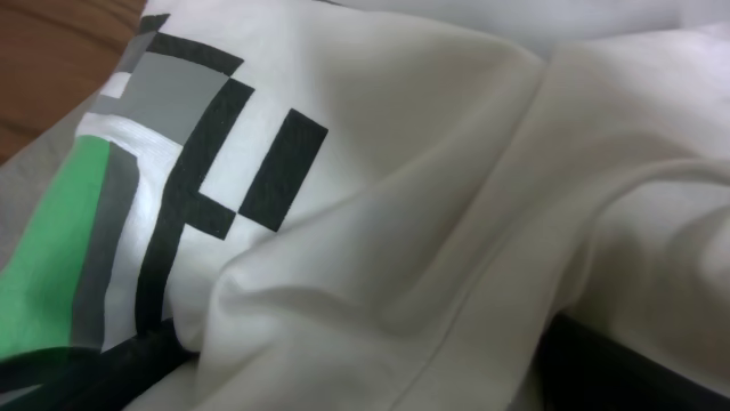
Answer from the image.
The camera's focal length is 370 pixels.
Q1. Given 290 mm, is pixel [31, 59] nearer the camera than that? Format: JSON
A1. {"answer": true}

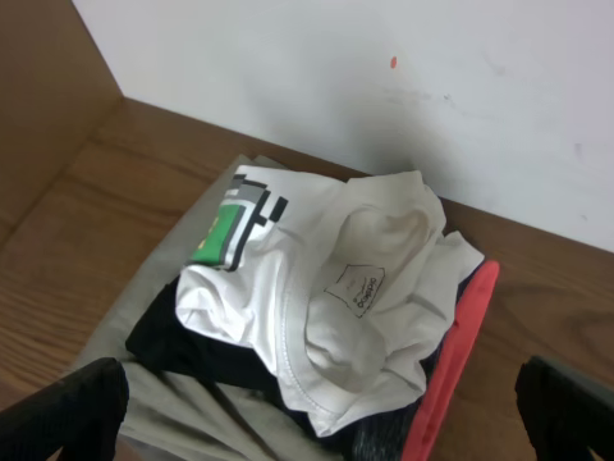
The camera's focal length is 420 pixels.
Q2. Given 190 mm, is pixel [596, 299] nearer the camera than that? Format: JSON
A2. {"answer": false}

